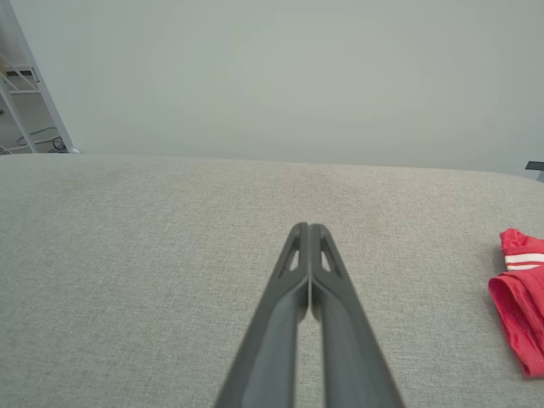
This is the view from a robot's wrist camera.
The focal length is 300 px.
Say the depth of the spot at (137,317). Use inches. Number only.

10.3

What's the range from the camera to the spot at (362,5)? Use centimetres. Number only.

50.7

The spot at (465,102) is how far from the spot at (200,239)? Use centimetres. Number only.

55.9

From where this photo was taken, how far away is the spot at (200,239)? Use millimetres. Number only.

333

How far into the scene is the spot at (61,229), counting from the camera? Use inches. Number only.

14.3

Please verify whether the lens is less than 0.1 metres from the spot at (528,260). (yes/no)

no

